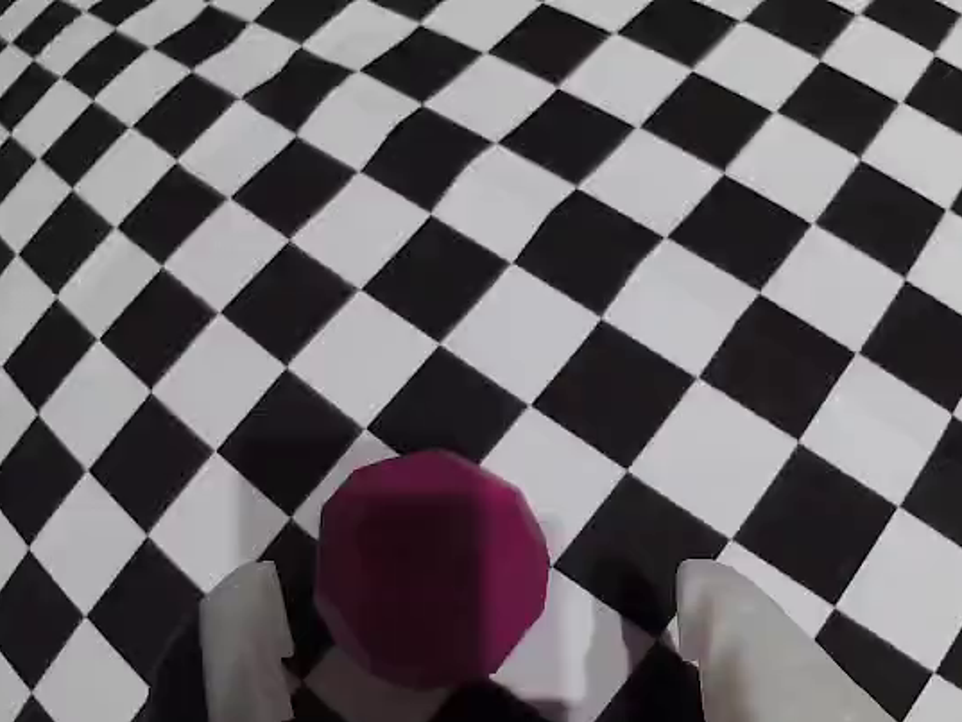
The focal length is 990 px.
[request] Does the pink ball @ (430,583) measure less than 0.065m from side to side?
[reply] Yes.
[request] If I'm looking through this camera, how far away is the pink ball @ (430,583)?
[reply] About 0.128m.
